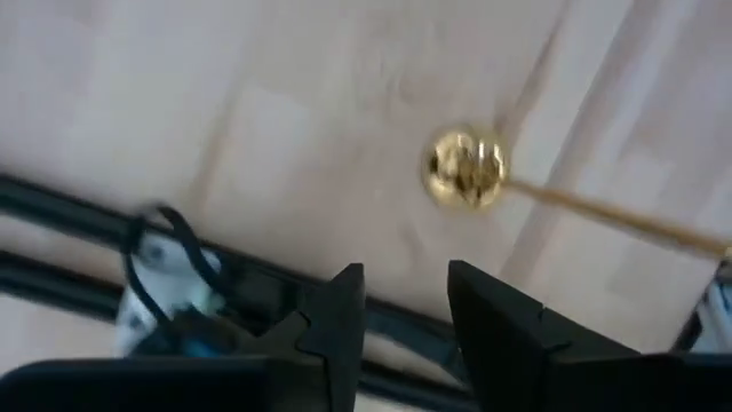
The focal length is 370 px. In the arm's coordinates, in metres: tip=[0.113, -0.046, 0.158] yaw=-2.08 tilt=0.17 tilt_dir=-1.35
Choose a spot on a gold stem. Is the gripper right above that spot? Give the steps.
Gold stem: pixel (667, 234)
Going straight down, the gripper lands at: (355, 181)
Gap right in the image ≈ 0.267 m
Gap up in the image ≈ -0.050 m
Image right, in the arm's axes = (cos(yaw), sin(yaw)) = (cos(-2.08), sin(-2.08)) = (-0.487, -0.873)
Image up, in the arm's axes = (-sin(yaw), cos(yaw)) = (0.873, -0.487)
Move = gap right × image right + gap up × image up = 0.267 × (-0.487, -0.873) + (-0.050) × (0.873, -0.487) = (-0.174, -0.209) m
Goal = tip + move = (0.113, -0.046) + (-0.174, -0.209) = (-0.061, -0.255) m
Distance to move = √((-0.174)² + (-0.209)²) = 0.272 m
Lined up (within 0.02 m)? 0.272 ≥ 0.02, so no
